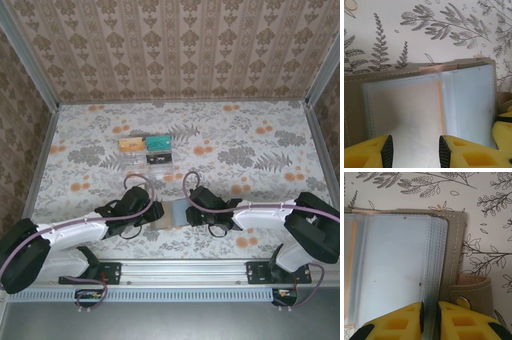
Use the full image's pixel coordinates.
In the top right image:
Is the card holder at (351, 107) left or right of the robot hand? left
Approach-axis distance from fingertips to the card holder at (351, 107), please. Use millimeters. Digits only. 14
